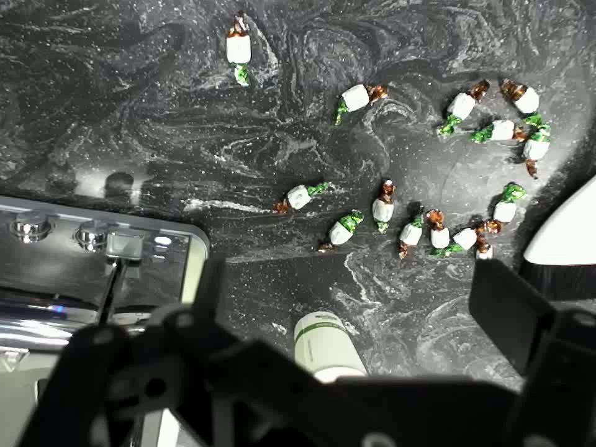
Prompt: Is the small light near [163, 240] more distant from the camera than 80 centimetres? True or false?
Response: false

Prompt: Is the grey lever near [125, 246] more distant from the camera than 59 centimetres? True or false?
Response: false

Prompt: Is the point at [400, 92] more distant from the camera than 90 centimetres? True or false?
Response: false

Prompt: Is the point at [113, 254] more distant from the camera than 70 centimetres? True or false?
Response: false

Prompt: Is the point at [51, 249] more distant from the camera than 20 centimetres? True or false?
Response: true

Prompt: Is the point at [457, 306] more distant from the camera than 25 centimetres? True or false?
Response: true

